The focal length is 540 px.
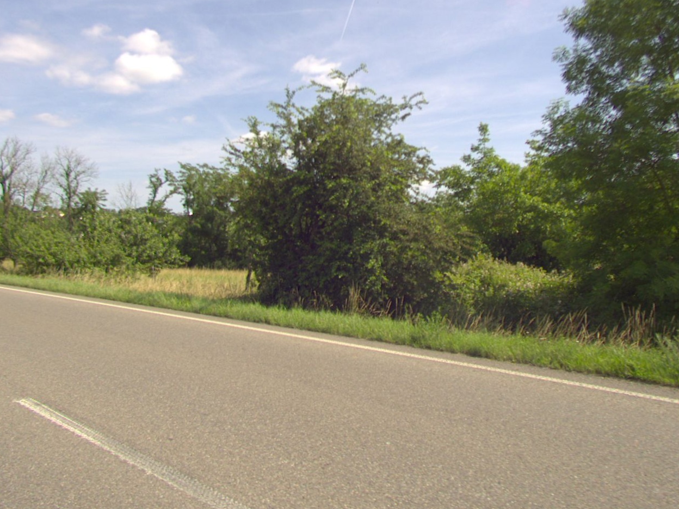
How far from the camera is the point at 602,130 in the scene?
1314 centimetres

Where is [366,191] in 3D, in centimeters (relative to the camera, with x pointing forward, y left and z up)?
(1174, -60, 133)

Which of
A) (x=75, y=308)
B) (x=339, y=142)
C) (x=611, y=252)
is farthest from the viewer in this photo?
(x=611, y=252)

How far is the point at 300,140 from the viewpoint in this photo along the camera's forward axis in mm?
11882

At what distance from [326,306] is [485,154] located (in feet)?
52.7

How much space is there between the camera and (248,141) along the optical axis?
13872mm

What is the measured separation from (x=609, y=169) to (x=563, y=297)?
181 inches

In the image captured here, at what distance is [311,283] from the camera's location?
1278 centimetres

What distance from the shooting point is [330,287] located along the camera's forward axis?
12352 millimetres

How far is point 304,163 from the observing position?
517 inches

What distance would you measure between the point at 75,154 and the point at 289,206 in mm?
76116

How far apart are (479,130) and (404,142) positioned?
48.2 ft

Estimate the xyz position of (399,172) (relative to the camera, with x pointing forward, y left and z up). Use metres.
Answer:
(12.50, -1.38, 1.85)

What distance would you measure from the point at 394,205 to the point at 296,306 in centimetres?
313

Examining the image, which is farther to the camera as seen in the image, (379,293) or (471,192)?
(471,192)

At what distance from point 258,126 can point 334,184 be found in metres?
2.56

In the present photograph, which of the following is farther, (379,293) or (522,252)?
(522,252)

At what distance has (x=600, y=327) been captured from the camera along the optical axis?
496 inches

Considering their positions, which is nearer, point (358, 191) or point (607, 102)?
point (358, 191)

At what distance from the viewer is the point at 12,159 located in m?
75.6

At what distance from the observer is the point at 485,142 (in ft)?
86.0

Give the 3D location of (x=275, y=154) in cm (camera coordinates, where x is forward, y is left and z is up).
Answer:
(1330, 157, 242)

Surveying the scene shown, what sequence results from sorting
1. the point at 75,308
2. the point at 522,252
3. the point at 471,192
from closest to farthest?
1. the point at 75,308
2. the point at 522,252
3. the point at 471,192
